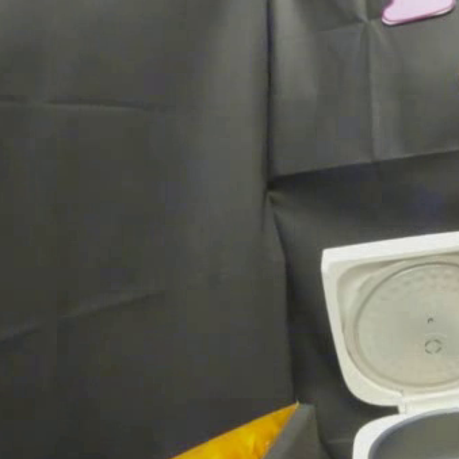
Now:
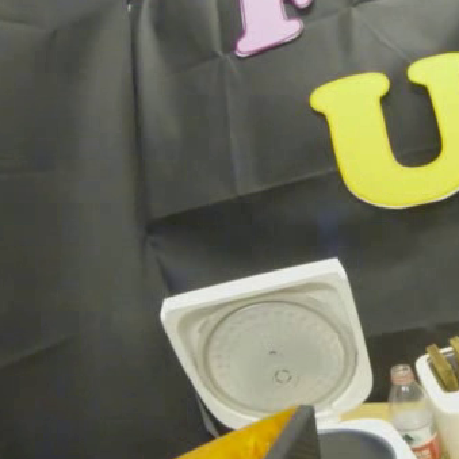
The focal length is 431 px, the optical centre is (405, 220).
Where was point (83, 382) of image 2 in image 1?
[174, 336]
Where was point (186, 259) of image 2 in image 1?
[306, 219]
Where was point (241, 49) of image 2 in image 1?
[388, 17]
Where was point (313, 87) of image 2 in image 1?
out of view
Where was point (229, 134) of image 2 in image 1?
[372, 100]
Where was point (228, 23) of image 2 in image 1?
out of view
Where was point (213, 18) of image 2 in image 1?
out of view
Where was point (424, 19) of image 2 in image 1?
out of view
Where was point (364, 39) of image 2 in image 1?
out of view
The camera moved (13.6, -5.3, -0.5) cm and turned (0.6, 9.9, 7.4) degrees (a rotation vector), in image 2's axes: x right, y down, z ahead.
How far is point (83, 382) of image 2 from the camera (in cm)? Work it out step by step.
Match in image 1: (174, 336)
Lens distortion: too large to triangulate
Estimated depth ~ 67.2 cm
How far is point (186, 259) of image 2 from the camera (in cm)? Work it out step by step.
Match in image 1: (306, 219)
Lens distortion: too large to triangulate
Estimated depth ~ 97.0 cm
